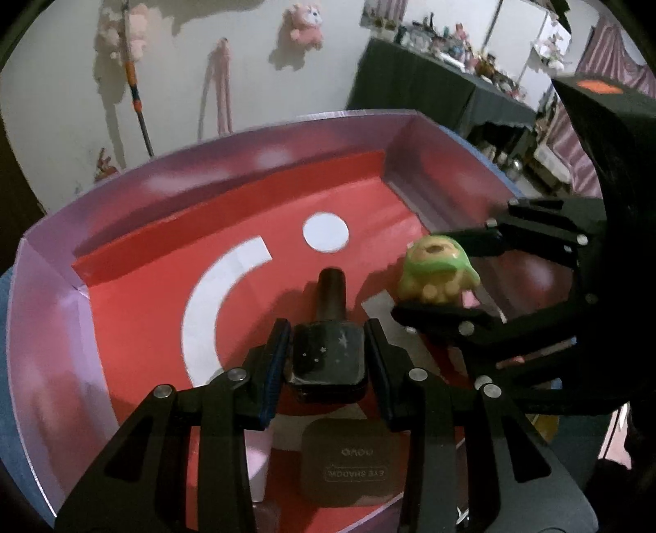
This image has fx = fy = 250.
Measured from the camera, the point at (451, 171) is 18 cm away.
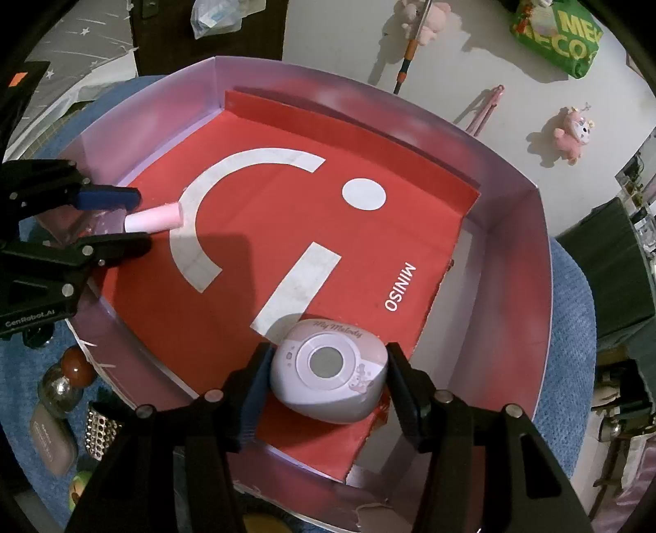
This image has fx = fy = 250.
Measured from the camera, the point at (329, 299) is 14 cm away.
